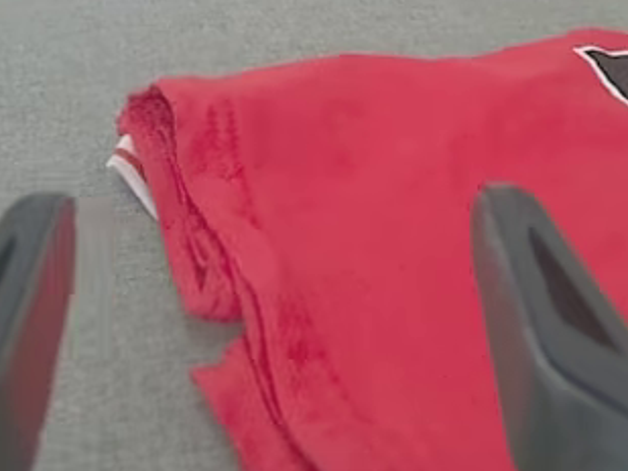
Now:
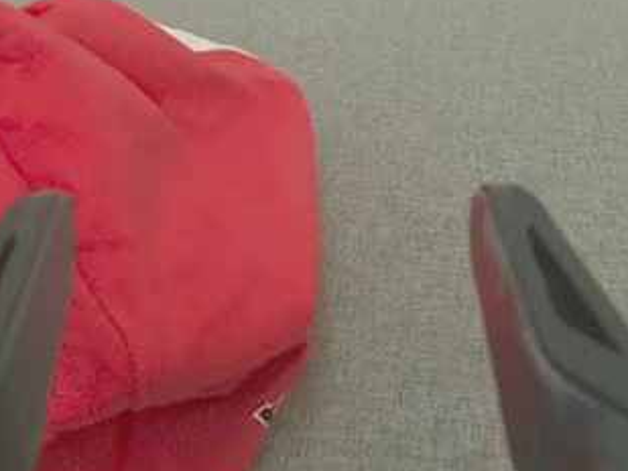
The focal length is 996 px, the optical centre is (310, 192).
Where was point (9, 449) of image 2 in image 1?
on the gripper
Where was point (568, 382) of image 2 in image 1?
on the gripper
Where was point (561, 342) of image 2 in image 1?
on the gripper
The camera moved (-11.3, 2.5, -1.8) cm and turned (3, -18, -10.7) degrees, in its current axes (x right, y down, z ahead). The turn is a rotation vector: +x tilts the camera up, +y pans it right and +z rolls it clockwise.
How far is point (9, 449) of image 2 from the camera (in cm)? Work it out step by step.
Match in image 1: it moves with the camera, so can't triangulate
Estimated depth: about 8.8 cm
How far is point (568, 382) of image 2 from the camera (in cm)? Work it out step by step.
Match in image 1: it moves with the camera, so can't triangulate
Estimated depth: about 8.3 cm
